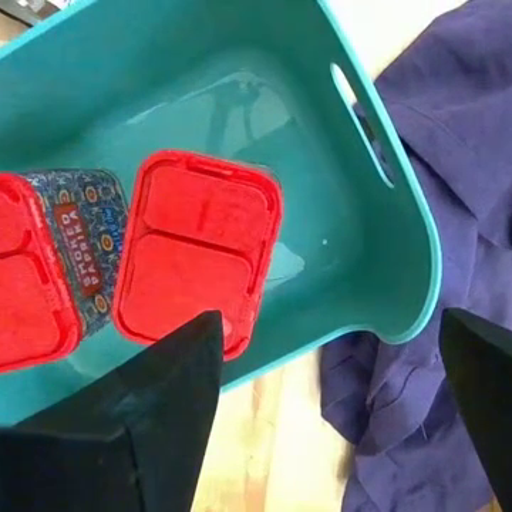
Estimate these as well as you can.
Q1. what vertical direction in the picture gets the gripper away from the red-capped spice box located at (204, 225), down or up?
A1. down

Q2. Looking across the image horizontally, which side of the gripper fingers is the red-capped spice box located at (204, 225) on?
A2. left

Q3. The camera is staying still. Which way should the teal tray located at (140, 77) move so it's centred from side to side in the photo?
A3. right

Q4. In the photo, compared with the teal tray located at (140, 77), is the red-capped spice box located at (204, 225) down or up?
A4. down

